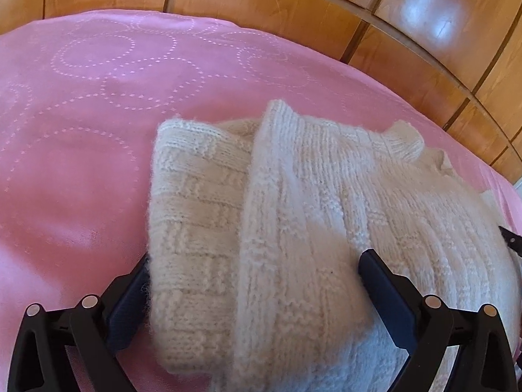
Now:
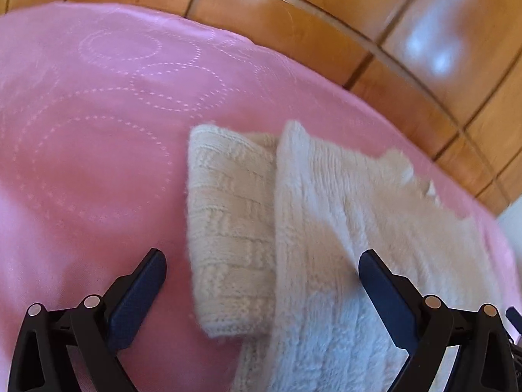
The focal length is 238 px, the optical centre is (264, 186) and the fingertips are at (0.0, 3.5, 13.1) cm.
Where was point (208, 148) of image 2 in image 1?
[171, 146]
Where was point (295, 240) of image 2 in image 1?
[262, 259]
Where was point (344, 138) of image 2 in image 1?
[344, 114]
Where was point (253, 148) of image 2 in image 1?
[226, 139]
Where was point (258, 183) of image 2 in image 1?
[232, 180]
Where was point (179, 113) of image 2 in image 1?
[149, 111]
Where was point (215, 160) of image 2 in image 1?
[179, 159]
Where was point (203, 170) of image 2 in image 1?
[164, 174]
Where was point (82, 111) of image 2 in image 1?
[51, 126]
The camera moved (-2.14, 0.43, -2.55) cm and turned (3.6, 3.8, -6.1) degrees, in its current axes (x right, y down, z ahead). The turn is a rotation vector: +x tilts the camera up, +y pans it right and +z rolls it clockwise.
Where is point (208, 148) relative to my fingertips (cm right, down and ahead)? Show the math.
Same point in image 1: (171, 146)
Lens distortion: small
Corrected for the turn = (171, 146) rotated by (-3.6, -3.8, 6.1) degrees = (157, 150)
Shift in x = 157 - 208 = -51 px
Pixels from centre = 157 - 264 = -107 px
Depth = (focal length * move right - pixels from centre * move ahead) / shift = (238 * (-2.14) - (-107) * (-2.55)) / (-51) = (-509.32 - 272.85) / (-51) = -782.17 / (-51) = 15.3 cm
Right of the camera = (x - centre x) * depth / focal length = (208 - 264) * 15.3 / 238 = -3.6 cm
Down from the camera = (y - centre y) * depth / focal length = (148 - 186) * 15.3 / 238 = -2.4 cm
From the fingertips = (right, down, depth) - fingertips = (-3.6, -2.4, 15.3) - (0.0, 3.5, 13.1) = (-3.6, -5.9, 2.2) cm
Between the fingers? no
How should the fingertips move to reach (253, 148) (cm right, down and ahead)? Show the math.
Same point in image 1: (226, 139)
Lens distortion: small
Corrected for the turn = (226, 139) rotated by (-3.6, -3.8, 6.1) degrees = (215, 149)
Shift in x = 215 - 253 = -38 px
Pixels from centre = 215 - 264 = -49 px
Depth = (focal length * move right - pixels from centre * move ahead) / shift = (238 * (-2.14) - (-49) * (-2.55)) / (-38) = (-509.32 - 124.95) / (-38) = -634.27 / (-38) = 16.7 cm
Right of the camera = (x - centre x) * depth / focal length = (253 - 264) * 16.7 / 238 = -0.8 cm
Down from the camera = (y - centre y) * depth / focal length = (148 - 186) * 16.7 / 238 = -2.7 cm
From the fingertips = (right, down, depth) - fingertips = (-0.8, -2.7, 16.7) - (0.0, 3.5, 13.1) = (-0.8, -6.2, 3.6) cm
Between the fingers? no
